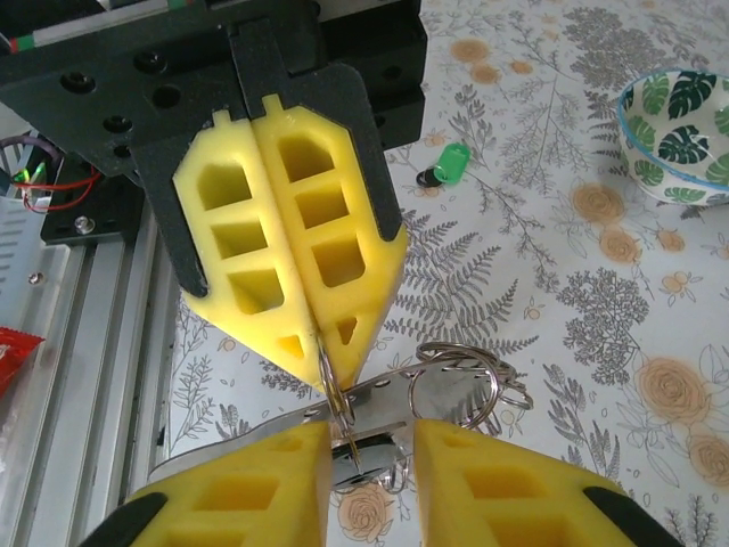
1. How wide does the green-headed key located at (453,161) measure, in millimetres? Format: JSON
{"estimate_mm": 25}
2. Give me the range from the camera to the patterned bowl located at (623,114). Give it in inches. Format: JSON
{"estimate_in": 12.7}
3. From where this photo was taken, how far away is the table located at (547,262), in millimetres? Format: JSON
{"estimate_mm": 318}
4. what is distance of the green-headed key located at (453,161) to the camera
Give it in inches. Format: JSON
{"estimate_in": 14.3}
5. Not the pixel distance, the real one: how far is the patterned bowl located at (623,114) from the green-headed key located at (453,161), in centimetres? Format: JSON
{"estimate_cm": 12.7}
